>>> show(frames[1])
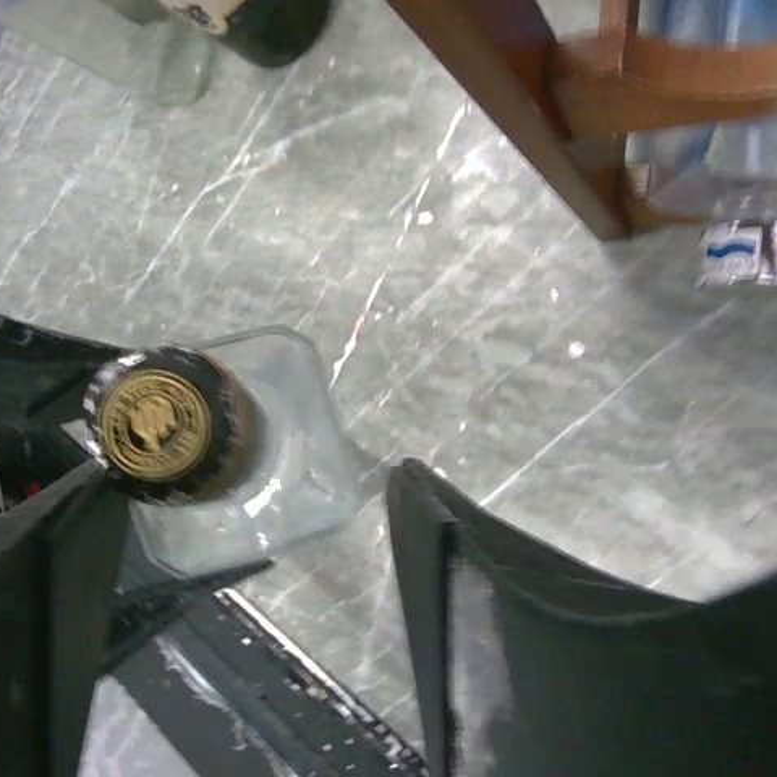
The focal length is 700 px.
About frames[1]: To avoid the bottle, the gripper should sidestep left.
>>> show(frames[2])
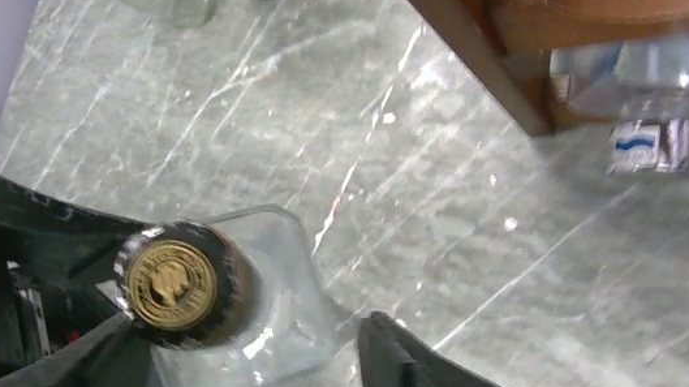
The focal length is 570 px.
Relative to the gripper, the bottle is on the right.
